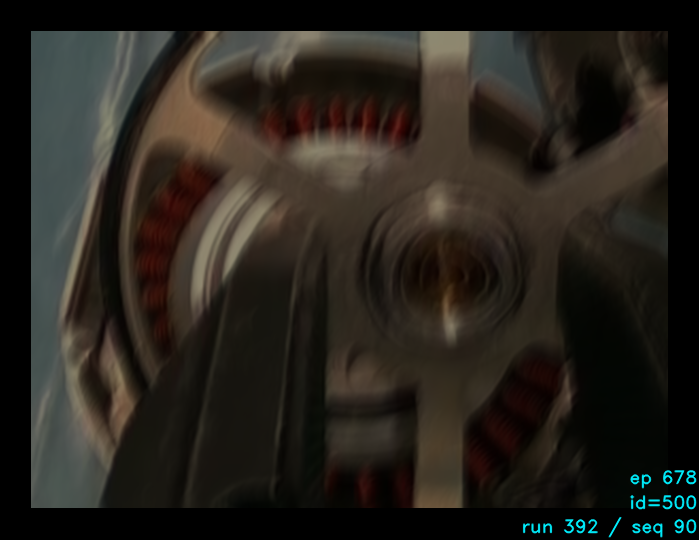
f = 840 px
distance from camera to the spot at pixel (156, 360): 10.4 centimetres
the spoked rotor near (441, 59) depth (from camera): 9.1 centimetres
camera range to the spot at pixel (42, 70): 18.8 centimetres
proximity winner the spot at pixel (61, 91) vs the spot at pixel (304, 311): the spot at pixel (304, 311)
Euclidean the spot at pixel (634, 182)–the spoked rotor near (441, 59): 2.6 centimetres
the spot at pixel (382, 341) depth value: 9.9 centimetres
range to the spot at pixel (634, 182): 9.6 centimetres
